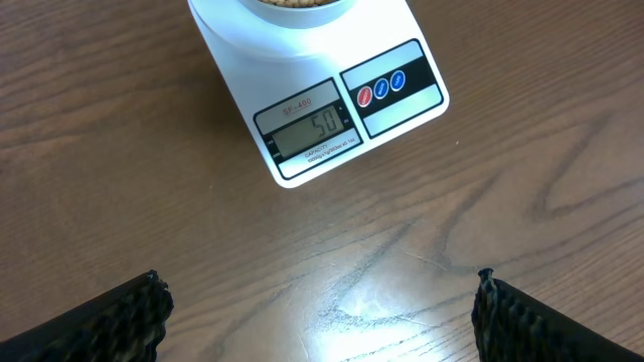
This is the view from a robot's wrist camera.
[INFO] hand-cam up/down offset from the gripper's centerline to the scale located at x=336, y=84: up 29 mm
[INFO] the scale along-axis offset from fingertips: 184 mm
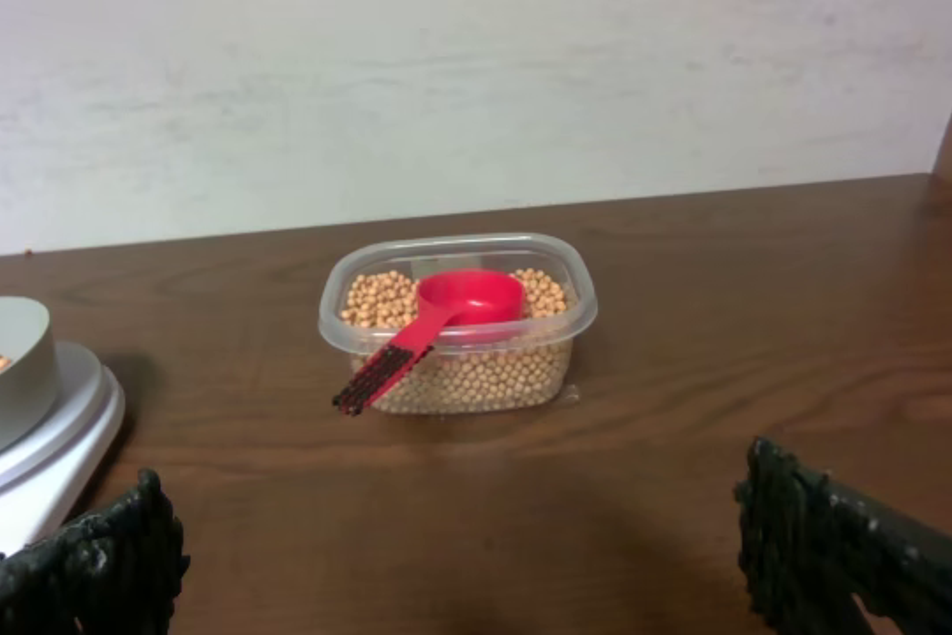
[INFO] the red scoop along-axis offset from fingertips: 246 mm
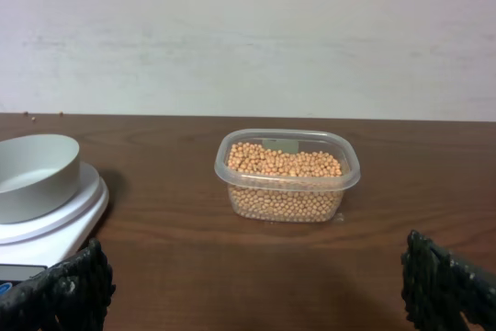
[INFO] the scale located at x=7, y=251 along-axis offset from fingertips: 150 mm
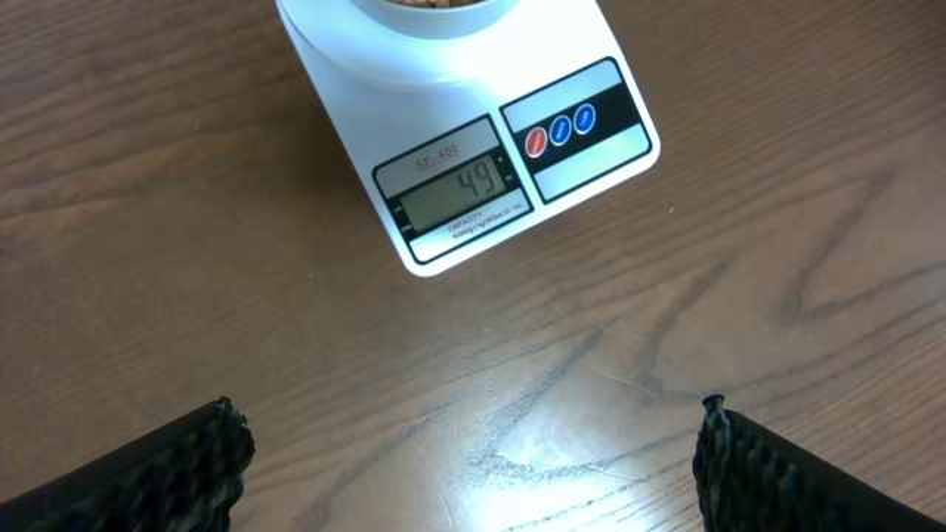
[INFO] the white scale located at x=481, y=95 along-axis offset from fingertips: 188 mm
